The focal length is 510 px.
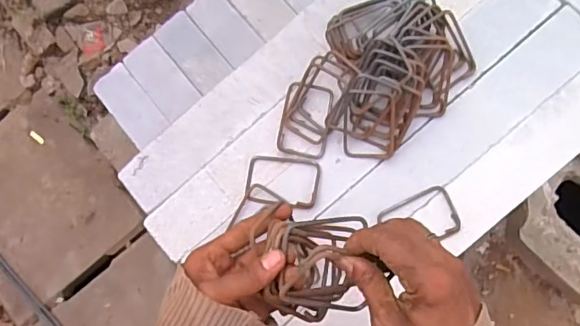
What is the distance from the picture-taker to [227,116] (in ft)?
2.257

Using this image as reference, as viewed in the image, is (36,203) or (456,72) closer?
(456,72)

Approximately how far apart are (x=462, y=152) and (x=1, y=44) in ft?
5.081

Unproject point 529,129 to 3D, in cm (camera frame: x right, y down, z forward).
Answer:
(29.7, -4.1, 63.3)

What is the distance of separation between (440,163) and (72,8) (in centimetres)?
121.3

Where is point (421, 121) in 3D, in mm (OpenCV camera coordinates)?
(167, -52, 650)

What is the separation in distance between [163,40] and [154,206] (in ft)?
1.183

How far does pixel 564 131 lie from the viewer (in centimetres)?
62.3

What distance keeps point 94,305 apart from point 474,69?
1.316 m

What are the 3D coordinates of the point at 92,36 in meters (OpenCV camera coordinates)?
(-0.566, -0.363, 1.458)

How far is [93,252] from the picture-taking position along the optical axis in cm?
153.8

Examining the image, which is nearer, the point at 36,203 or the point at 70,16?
the point at 70,16

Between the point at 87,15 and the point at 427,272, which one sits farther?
the point at 87,15

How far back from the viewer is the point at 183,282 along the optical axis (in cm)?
38.0

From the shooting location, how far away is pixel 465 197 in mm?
631

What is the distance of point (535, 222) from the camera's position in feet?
3.731

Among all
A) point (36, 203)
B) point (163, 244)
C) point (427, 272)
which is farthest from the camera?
point (36, 203)

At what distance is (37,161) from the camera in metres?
1.571

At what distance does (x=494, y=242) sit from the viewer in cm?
123.1

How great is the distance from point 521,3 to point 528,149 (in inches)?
7.40

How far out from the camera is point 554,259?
1.130 m

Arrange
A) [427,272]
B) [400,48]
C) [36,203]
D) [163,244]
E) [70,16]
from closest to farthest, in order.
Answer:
1. [427,272]
2. [400,48]
3. [163,244]
4. [70,16]
5. [36,203]

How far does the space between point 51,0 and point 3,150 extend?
0.507 meters
